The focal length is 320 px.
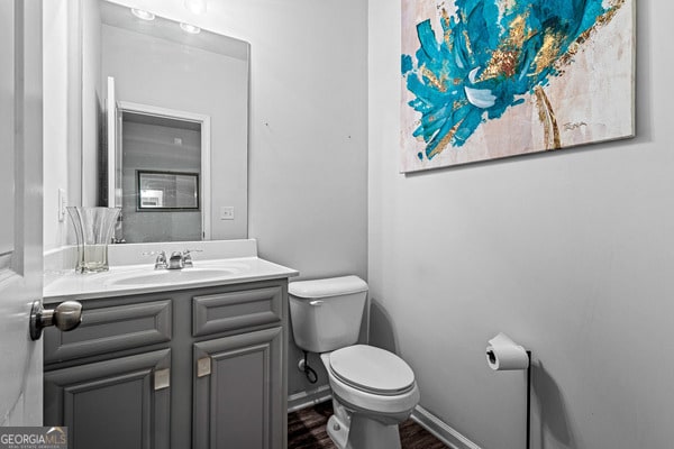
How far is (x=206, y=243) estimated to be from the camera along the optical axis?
1619 millimetres

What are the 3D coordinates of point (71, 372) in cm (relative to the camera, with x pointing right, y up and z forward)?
(-81, -45, 98)

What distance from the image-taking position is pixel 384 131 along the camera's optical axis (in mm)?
2010

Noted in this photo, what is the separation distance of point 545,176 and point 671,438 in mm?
869

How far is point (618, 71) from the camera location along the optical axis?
39.6 inches

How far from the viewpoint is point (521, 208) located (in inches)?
51.0

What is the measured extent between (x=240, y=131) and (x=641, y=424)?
1968mm

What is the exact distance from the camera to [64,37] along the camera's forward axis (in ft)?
4.27

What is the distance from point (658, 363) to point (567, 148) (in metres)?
0.72

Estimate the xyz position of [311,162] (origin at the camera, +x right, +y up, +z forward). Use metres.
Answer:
(-0.15, 0.37, 1.92)

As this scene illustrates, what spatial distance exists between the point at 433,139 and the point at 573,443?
4.47 ft

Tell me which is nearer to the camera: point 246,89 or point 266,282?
point 266,282

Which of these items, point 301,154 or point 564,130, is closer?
point 564,130

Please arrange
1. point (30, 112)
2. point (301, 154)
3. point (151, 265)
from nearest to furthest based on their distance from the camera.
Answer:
point (30, 112)
point (151, 265)
point (301, 154)

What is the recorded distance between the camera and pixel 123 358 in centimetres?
105

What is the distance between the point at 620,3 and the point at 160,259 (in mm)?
1943

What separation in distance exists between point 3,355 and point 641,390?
151 cm

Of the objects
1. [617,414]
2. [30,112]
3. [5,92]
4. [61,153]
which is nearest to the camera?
[5,92]

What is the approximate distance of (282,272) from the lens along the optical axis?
52.2 inches

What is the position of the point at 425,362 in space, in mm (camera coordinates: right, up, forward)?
(478, -747, 1740)

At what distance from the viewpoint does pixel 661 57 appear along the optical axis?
0.94 meters

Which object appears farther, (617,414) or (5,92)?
(617,414)

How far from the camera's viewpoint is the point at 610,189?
1.05 m
